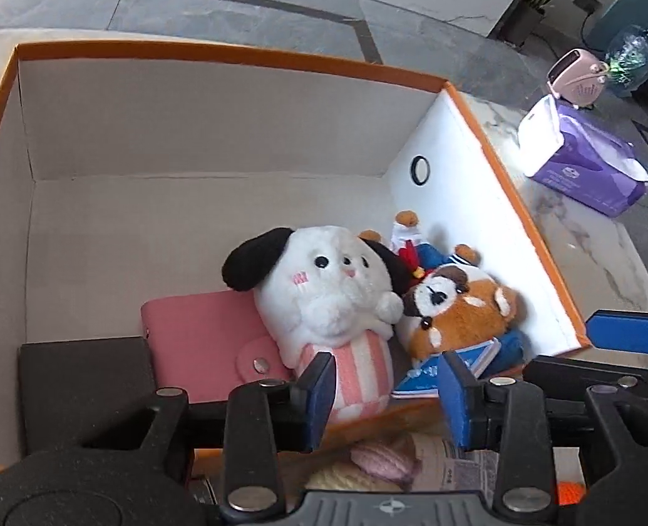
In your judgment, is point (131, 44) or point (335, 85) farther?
point (335, 85)

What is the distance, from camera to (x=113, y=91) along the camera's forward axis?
0.247 m

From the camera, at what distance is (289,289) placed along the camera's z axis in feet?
0.801

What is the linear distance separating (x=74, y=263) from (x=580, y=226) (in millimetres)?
514

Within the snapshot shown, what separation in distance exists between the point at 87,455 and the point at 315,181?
324 millimetres

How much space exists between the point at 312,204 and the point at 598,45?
253.9cm

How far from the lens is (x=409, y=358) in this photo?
0.883ft

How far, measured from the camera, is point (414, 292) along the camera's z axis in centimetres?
27.6

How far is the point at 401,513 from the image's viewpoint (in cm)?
5.7

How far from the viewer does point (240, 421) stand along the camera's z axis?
8.7cm

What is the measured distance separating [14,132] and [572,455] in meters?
0.450

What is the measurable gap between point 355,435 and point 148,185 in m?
0.222

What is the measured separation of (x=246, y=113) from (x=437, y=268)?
16.3 centimetres

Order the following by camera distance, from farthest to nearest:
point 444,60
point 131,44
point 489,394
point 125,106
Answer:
point 444,60
point 125,106
point 131,44
point 489,394

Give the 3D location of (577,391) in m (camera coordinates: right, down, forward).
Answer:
(0.089, 0.047, 0.145)

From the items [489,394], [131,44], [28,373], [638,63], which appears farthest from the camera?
[638,63]

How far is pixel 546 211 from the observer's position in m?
0.481

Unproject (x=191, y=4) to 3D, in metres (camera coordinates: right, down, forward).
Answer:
(-0.404, -0.730, 1.156)

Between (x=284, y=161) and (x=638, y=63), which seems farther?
(x=638, y=63)

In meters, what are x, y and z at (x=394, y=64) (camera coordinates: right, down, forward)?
(0.204, -0.612, 1.334)

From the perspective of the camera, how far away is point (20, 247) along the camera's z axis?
0.789ft

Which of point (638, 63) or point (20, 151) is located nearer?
point (20, 151)

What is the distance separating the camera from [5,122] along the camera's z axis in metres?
0.191
